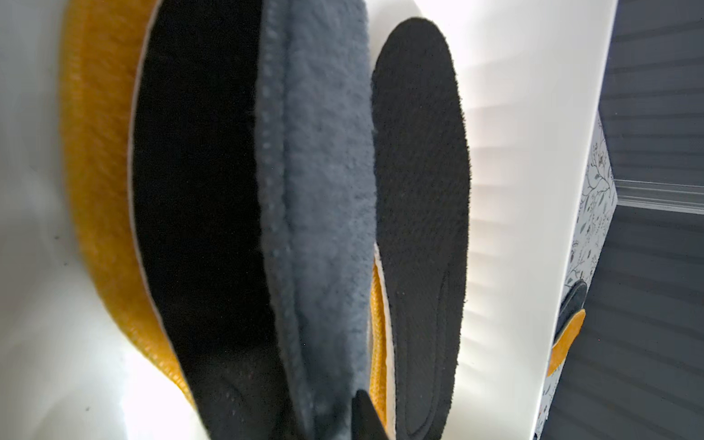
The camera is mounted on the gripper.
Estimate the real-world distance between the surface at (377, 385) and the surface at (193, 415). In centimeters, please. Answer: 8.6 centimetres
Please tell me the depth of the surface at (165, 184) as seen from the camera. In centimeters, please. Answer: 8.0 centimetres
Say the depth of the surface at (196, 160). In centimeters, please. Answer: 8.2 centimetres
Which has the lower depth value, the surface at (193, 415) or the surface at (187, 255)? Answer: The surface at (187, 255)
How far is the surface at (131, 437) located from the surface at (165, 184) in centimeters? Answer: 8.9 centimetres
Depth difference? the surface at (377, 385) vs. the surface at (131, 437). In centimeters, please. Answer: 5.4 centimetres
